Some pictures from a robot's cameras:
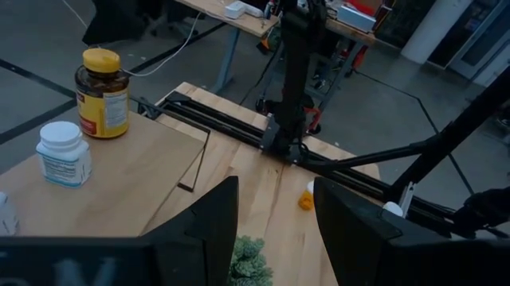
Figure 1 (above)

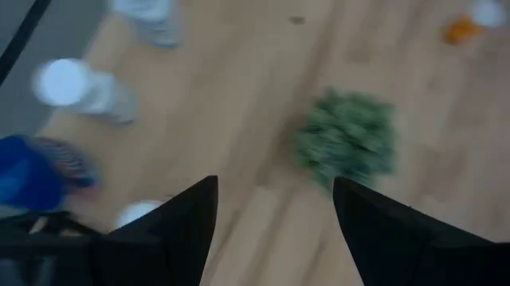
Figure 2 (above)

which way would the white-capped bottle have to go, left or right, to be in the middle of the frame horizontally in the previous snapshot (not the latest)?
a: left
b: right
b: right
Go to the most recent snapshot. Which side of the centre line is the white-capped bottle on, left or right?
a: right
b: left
b: left
